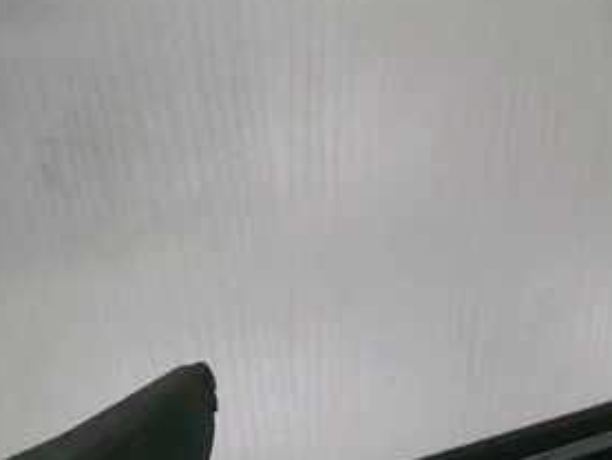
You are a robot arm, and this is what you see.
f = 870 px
[request] From pixel (80,434), how far is pixel (493,277) (centimeters)? Just the number.
[reply] 21.3
[request] Compute the depth of pixel (96,200) in camera coordinates. Use centimeters. Just the number.
[reply] 24.3
[request] How far is pixel (531,370) from me, looking through this camera (centimeters)? Just the number.
[reply] 33.1
[request] Pixel (493,277) — depth (centimeters)? Just the number.
[reply] 30.4
